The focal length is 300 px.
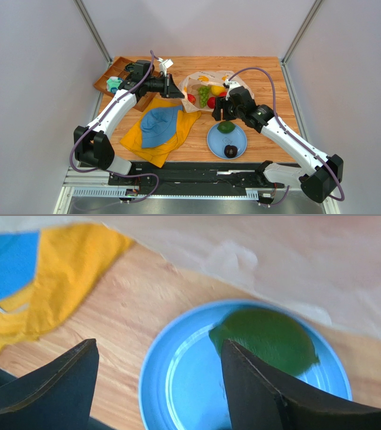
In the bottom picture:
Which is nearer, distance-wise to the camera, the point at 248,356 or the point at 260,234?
the point at 248,356

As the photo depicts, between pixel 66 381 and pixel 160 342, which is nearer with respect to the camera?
pixel 66 381

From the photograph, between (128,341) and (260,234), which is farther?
(128,341)

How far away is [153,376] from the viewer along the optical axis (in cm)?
32.6

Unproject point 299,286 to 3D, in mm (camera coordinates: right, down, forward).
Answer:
(71, -24, 206)

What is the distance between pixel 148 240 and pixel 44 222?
7.1 centimetres

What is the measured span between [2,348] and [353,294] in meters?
0.398

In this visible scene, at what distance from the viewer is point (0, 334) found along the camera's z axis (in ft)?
1.192

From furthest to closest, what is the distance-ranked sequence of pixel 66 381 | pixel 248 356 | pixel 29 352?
pixel 29 352 → pixel 248 356 → pixel 66 381

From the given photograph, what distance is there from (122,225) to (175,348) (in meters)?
0.154

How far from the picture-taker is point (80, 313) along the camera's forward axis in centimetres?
35.2

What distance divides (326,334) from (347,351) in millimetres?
24

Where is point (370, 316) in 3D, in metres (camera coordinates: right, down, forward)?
(0.107, -0.004, 0.193)

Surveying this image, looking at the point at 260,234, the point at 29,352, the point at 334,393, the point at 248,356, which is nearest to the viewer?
the point at 248,356

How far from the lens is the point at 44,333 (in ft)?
1.140

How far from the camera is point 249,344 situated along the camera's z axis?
25.5cm

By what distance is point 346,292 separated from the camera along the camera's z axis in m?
0.204

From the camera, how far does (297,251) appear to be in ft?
0.749

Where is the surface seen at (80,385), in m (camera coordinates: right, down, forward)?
(-0.043, 0.024, 0.115)

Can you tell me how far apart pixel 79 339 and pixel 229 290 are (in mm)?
186

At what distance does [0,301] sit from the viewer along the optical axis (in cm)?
35.7

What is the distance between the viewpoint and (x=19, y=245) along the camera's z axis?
336mm

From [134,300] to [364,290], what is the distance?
0.722 feet
